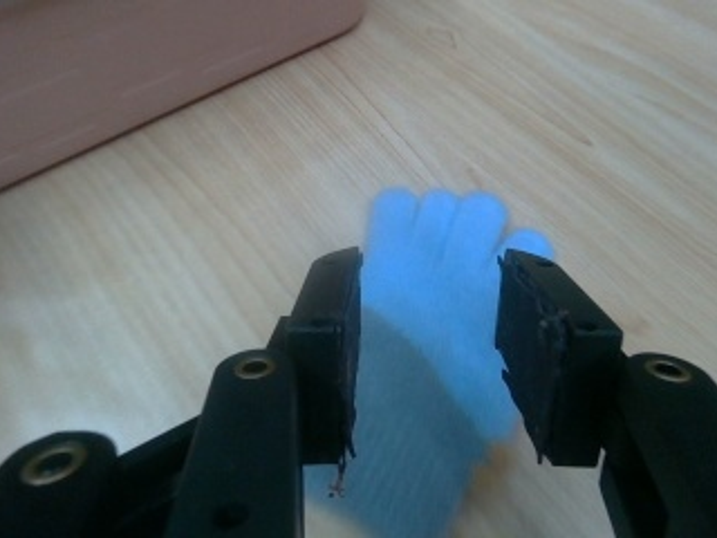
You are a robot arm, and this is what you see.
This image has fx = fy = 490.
What is the depth value of the point at x=191, y=305? Answer in a sentence.
Answer:
That's 18.8 centimeters.
Find which of the point at x=556, y=216 and the point at x=88, y=375 lies farther from the camera. Answer in a sentence.
Answer:
The more distant is the point at x=556, y=216.
Let me know how far beyond the point at x=592, y=350 the point at x=92, y=344 sits along the viewing direction. Tell me briefly.
Answer:
11.1 centimeters.
Which lies at a shorter distance from the camera: the point at x=422, y=418 or the point at x=554, y=431? Answer in a sentence.
Answer:
I'd say the point at x=554, y=431.
Please estimate how far the point at x=554, y=431 lies from the point at x=422, y=418. Tell me briefly.
Answer:
About 9.1 centimeters.
How far off is the point at x=92, y=344 from the point at x=592, y=350? Tell me briefly.
Answer:
Estimated: 17.2 centimeters.
